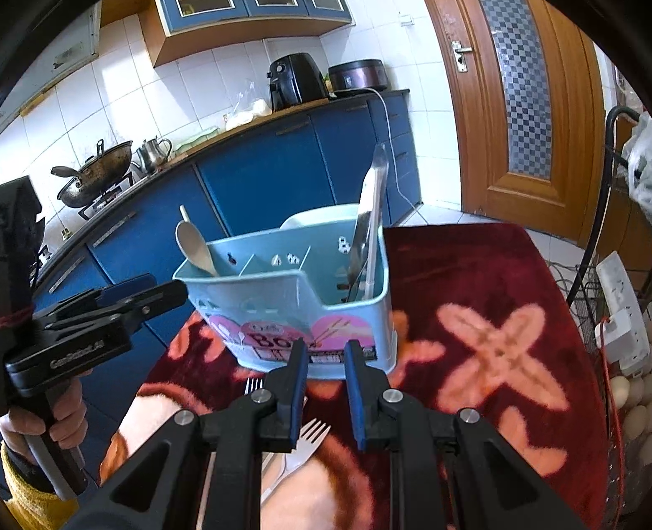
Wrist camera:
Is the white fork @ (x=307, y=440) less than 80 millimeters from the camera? no
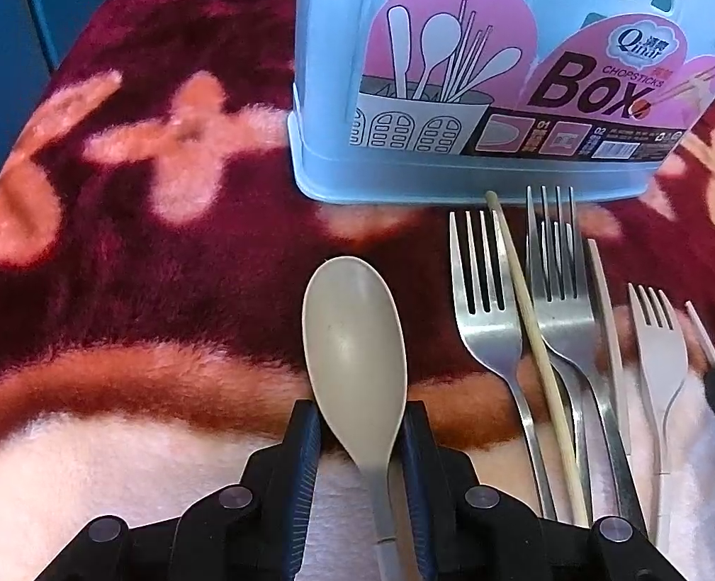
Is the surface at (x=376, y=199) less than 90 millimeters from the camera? no
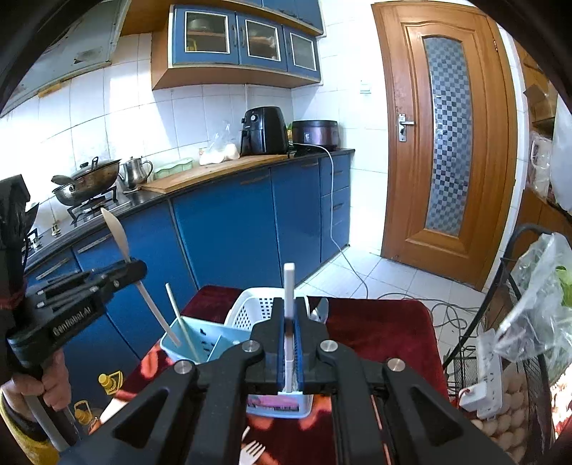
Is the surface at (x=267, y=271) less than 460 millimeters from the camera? no
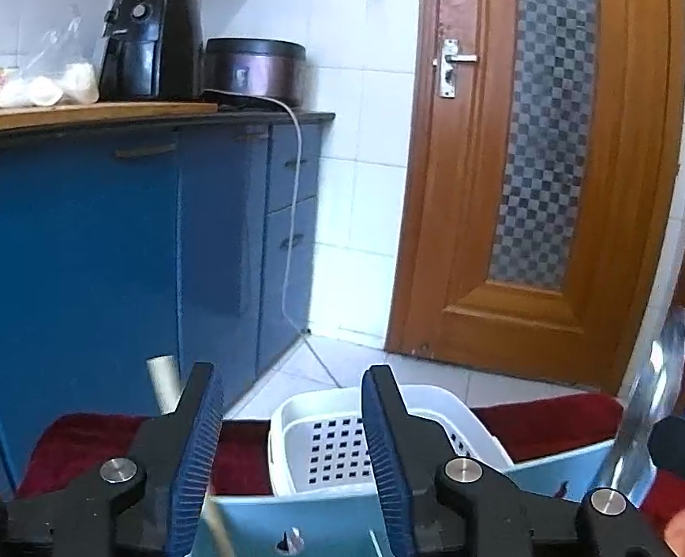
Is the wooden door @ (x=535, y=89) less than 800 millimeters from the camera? no
